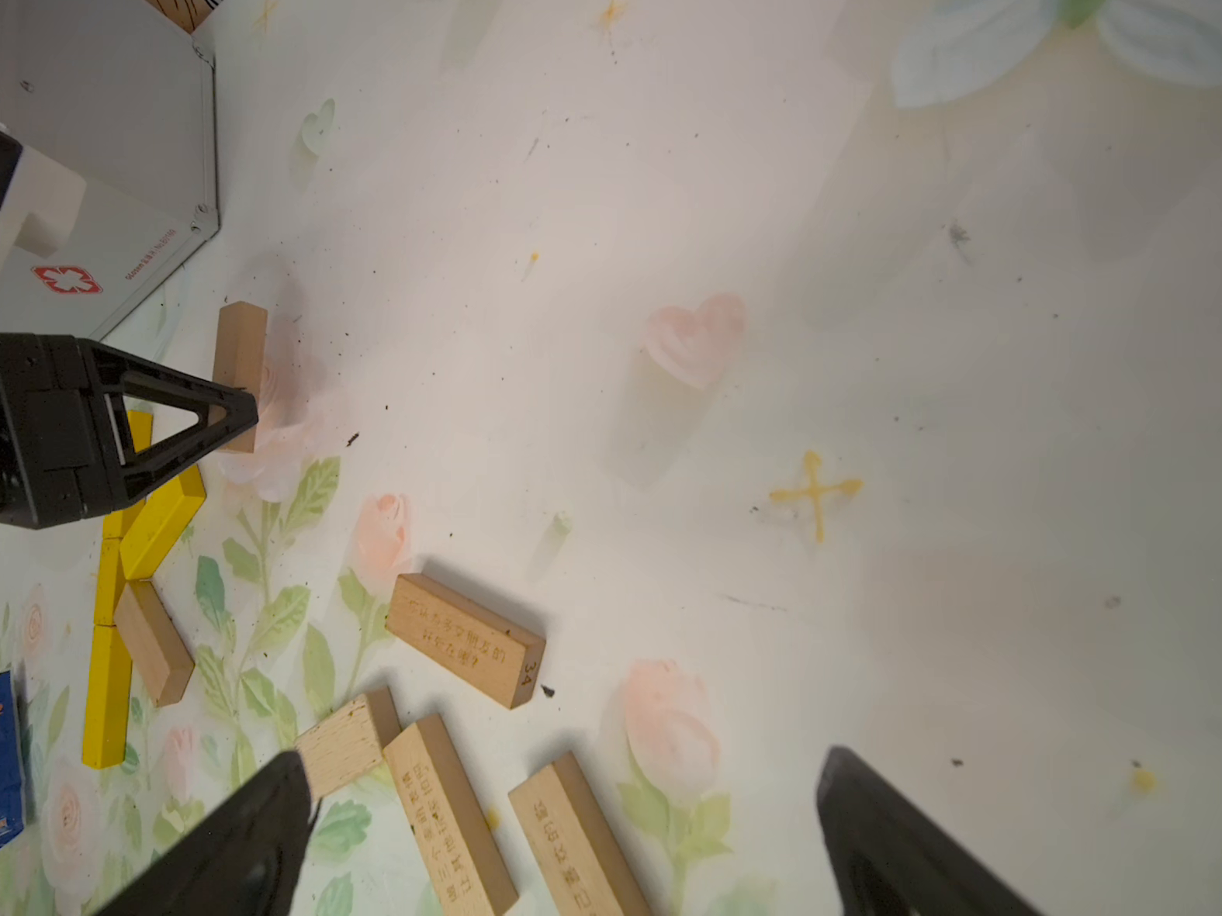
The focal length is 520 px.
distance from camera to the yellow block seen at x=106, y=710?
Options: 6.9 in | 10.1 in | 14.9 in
14.9 in
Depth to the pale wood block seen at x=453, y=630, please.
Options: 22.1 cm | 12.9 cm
22.1 cm
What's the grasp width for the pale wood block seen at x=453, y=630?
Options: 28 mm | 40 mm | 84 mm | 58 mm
28 mm
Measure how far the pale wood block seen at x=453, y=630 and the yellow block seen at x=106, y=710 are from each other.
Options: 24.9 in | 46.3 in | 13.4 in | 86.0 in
13.4 in
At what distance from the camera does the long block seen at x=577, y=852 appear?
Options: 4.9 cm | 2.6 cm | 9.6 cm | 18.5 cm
18.5 cm
